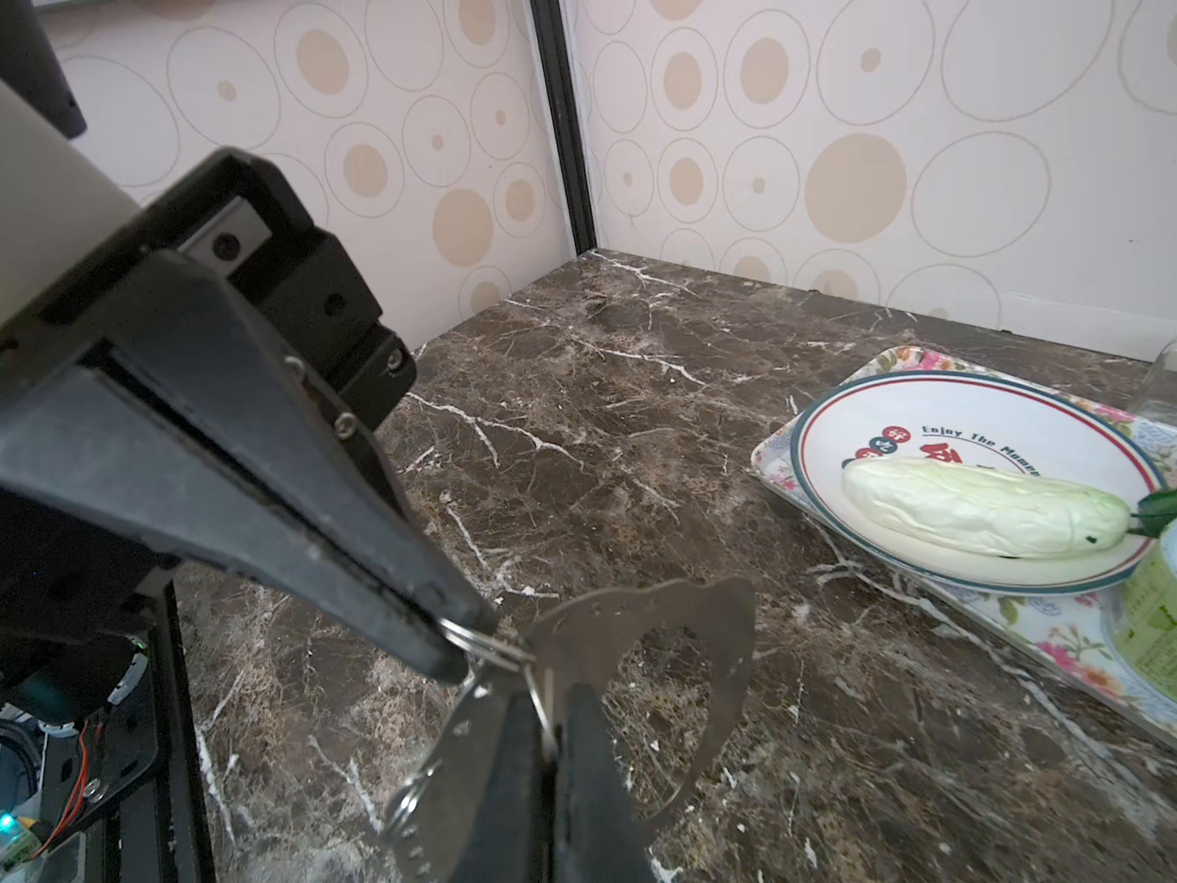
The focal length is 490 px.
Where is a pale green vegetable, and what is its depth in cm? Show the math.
Location: (964, 507)
Opposite edges: (977, 552), (990, 468)
Size in the image = sqrt((990 - 977)^2 + (552 - 468)^2) = 85 px
Real size ≈ 4.7 cm
Distance from the camera = focal length * real size / size in the image = 490 * 4.7 / 85 = 27.1 cm
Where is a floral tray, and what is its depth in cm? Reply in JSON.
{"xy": [1052, 627], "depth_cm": 26.9}
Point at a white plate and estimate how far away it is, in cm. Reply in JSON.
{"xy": [964, 418], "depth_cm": 37.4}
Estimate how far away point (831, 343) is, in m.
0.502
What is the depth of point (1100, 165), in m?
0.393
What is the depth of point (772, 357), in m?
0.505
